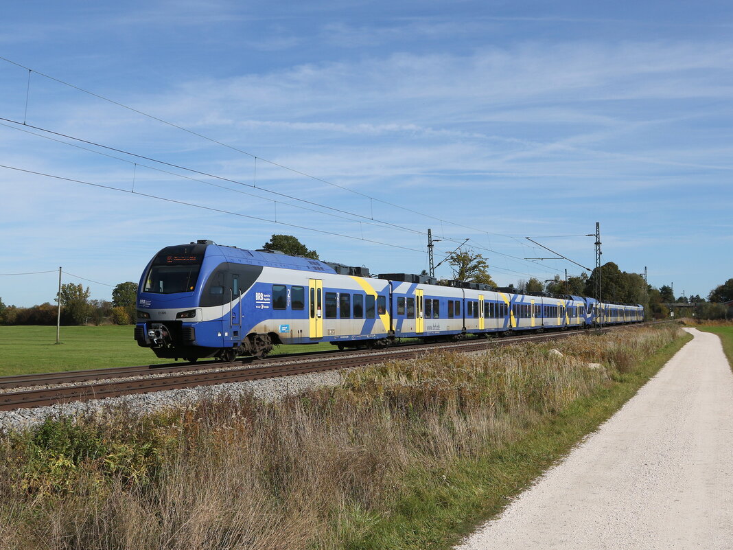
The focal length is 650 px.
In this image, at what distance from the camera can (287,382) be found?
50.5 feet

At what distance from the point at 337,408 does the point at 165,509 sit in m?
5.25

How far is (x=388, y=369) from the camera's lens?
15.7 meters

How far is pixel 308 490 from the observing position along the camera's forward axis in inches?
264

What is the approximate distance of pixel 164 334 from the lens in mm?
19121

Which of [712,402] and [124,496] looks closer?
[124,496]

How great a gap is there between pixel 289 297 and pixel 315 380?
732 centimetres

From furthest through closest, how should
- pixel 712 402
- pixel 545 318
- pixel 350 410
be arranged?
pixel 545 318 → pixel 712 402 → pixel 350 410

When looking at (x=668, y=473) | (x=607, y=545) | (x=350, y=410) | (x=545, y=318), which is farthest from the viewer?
(x=545, y=318)

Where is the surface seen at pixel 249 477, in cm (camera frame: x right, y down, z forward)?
(-119, 206, 660)

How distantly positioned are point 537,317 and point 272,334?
121 feet

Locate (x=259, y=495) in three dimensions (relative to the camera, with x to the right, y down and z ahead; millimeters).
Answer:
(-1020, 2107, 6216)

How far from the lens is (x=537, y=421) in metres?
11.8

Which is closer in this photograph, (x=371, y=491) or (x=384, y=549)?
(x=384, y=549)

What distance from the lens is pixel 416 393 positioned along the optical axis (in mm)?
12068

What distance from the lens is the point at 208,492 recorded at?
583cm

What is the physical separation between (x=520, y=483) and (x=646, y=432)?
14.9 ft

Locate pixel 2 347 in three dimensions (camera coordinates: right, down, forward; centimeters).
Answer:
(-2467, 489, 4411)

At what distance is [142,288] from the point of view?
20186 millimetres

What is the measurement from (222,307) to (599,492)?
46.9ft

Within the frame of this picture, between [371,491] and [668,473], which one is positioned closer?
[371,491]

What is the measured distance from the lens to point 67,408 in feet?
36.1

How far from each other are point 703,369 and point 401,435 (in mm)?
19997
